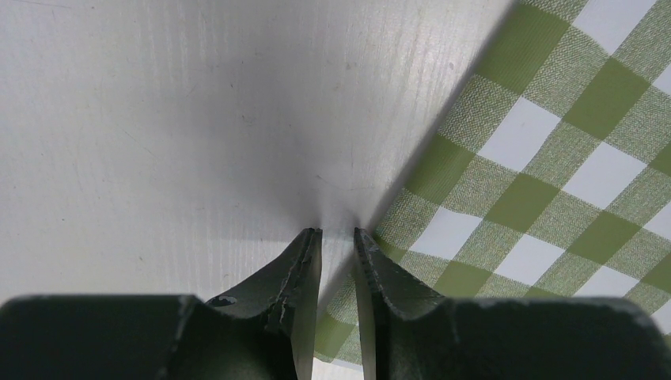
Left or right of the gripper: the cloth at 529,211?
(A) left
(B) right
(B)
